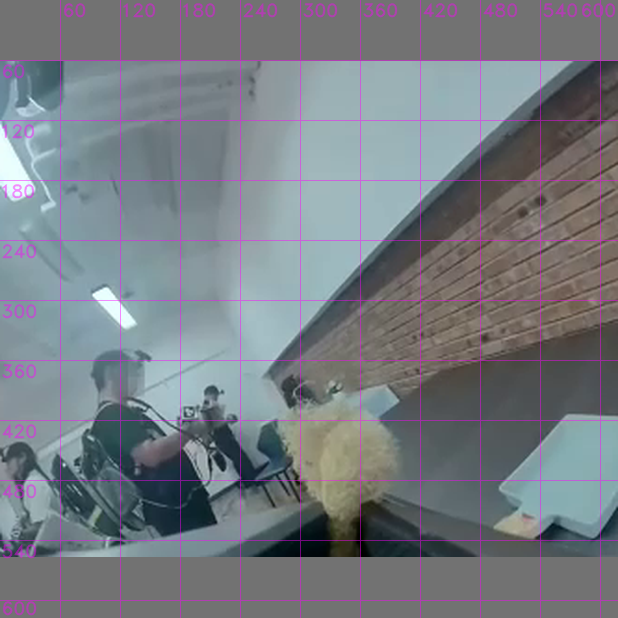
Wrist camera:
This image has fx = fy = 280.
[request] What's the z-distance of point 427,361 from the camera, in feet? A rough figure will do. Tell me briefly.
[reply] Measured from the camera, point 427,361 is 5 ft away.
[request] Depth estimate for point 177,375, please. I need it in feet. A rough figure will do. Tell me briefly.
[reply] In camera coordinates, point 177,375 has a depth of 14 ft.
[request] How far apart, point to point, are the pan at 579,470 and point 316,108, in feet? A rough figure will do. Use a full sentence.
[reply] As the crow flies, the pan at 579,470 to point 316,108 is 5 ft.
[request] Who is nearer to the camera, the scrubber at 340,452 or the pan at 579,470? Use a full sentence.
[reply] Comparing the scrubber at 340,452 and the pan at 579,470, the smaller distance from the camera belongs to the scrubber.
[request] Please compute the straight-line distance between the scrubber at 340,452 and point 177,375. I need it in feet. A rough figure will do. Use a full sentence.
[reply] The distance separating the scrubber at 340,452 and point 177,375 is roughly 15 ft.
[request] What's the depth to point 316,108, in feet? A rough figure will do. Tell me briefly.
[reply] The range from the camera to point 316,108 is 4 ft.
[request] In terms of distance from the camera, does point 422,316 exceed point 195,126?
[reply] nope
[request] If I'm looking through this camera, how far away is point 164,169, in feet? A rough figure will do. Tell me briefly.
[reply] Point 164,169 sits 8 ft from the camera.
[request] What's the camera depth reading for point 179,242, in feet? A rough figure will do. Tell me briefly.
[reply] Point 179,242 lies at roughly 11 ft from the camera.
